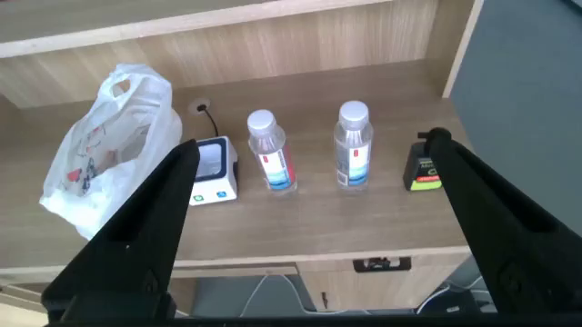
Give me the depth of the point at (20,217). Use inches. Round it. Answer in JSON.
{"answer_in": 24}
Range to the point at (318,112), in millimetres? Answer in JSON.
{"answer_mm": 638}
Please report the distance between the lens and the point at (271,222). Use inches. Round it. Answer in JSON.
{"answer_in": 20}
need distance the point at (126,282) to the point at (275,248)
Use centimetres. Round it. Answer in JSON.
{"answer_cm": 44}
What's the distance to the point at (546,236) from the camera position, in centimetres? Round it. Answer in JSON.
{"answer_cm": 7}
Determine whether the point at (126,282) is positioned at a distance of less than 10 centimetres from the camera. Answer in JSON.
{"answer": true}
